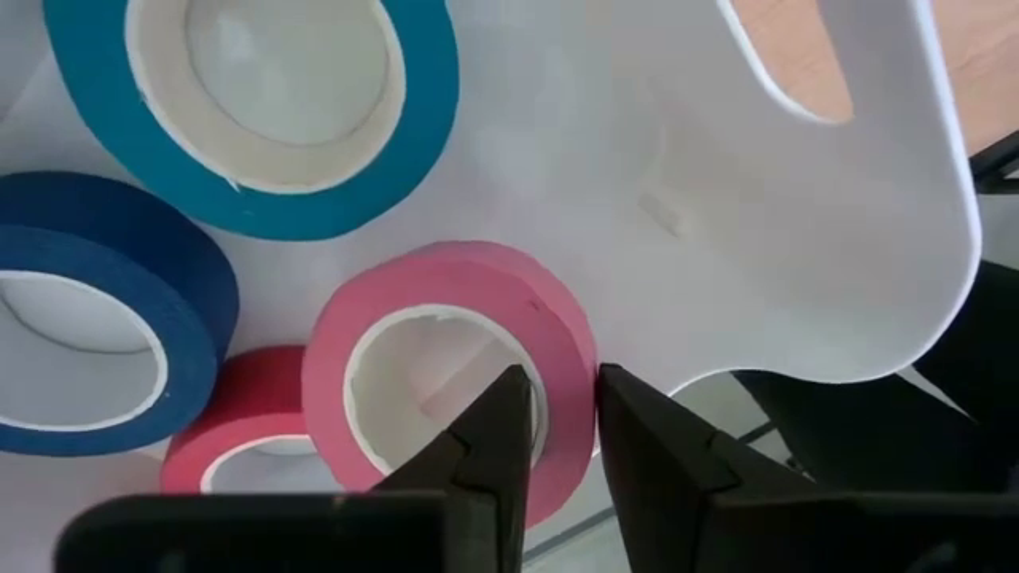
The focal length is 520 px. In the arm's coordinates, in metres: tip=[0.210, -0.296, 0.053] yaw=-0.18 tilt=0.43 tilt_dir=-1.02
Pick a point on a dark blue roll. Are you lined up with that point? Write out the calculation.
Dark blue roll: at (96, 333)
Spot straight below the gripper: (561, 381)
Error right in the picture ≈ -0.102 m
Error up in the picture ≈ 0.000 m
Picture right, in the arm's axes = (cos(yaw), sin(yaw)) = (cos(-0.18), sin(-0.18)) = (0.984, -0.179)
Picture up, in the arm's axes = (-sin(yaw), cos(yaw)) = (0.179, 0.984)
Move = error right · picture right + error up · picture up = -0.102 · (0.984, -0.179) + 0.000 · (0.179, 0.984) = (-0.100, 0.018) m
Goal = tip + move = (0.210, -0.296) + (-0.100, 0.018) = (0.110, -0.278) m
Length of the move = √((-0.100)² + 0.018²) = 0.102 m
Lined up (within 0.02 m)? 0.102 ≥ 0.02, so no
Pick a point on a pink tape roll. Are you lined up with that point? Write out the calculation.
Pink tape roll: at (454, 374)
Spot straight below the gripper: (561, 381)
Error right in the picture ≈ -0.019 m
Error up in the picture ≈ -0.016 m
Picture right, in the arm's axes = (cos(yaw), sin(yaw)) = (cos(-0.18), sin(-0.18)) = (0.984, -0.179)
Picture up, in the arm's axes = (-sin(yaw), cos(yaw)) = (0.179, 0.984)
Move = error right · picture right + error up · picture up = -0.019 · (0.984, -0.179) + (-0.016) · (0.179, 0.984) = (-0.022, -0.012) m
Goal = tip + move = (0.210, -0.296) + (-0.022, -0.012) = (0.188, -0.308) m
Length of the move = √((-0.022)² + (-0.012)²) = 0.025 m
Lined up (within 0.02 m)? 0.025 ≥ 0.02, so no
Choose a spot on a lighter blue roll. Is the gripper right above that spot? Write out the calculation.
Lighter blue roll: at (255, 110)
Spot straight below the gripper: (561, 381)
Error right in the picture ≈ -0.052 m
Error up in the picture ≈ 0.045 m
Picture right, in the arm's axes = (cos(yaw), sin(yaw)) = (cos(-0.18), sin(-0.18)) = (0.984, -0.179)
Picture up, in the arm's axes = (-sin(yaw), cos(yaw)) = (0.179, 0.984)
Move = error right · picture right + error up · picture up = -0.052 · (0.984, -0.179) + 0.045 · (0.179, 0.984) = (-0.043, 0.054) m
Goal = tip + move = (0.210, -0.296) + (-0.043, 0.054) = (0.167, -0.242) m
Length of the move = √((-0.043)² + 0.054²) = 0.069 m
Lined up (within 0.02 m)? 0.069 ≥ 0.02, so no
